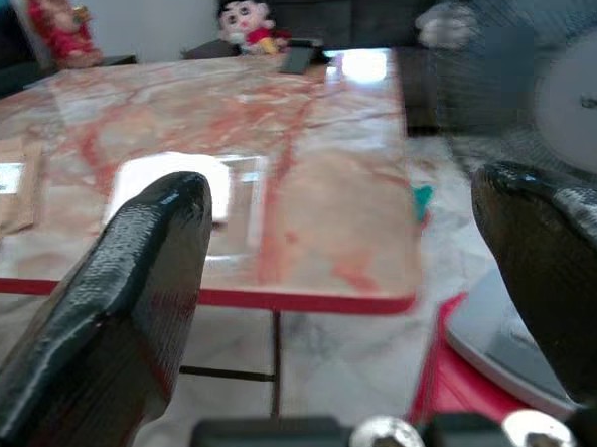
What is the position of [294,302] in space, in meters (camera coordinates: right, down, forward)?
(-0.003, 0.055, 0.286)

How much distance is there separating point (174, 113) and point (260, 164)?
11.46 inches

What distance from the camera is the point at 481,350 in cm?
52.5

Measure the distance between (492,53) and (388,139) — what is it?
6.28 inches

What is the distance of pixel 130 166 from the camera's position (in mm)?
401

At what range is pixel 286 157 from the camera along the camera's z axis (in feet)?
1.568

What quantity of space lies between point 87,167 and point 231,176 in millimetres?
208

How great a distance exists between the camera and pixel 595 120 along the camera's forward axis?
26.8cm

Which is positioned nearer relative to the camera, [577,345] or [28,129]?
[577,345]

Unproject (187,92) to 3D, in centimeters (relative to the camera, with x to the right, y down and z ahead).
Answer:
(-21.4, -25.2, 79.0)

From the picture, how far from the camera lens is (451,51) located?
0.378 metres

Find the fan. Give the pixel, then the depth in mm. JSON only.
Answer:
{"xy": [580, 95], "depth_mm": 267}

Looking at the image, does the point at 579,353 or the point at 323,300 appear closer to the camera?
the point at 579,353

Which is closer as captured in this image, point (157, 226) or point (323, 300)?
point (157, 226)

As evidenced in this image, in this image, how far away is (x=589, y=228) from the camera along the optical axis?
62mm

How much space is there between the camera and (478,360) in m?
0.526

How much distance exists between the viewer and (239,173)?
1.452ft

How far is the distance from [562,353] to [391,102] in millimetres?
588
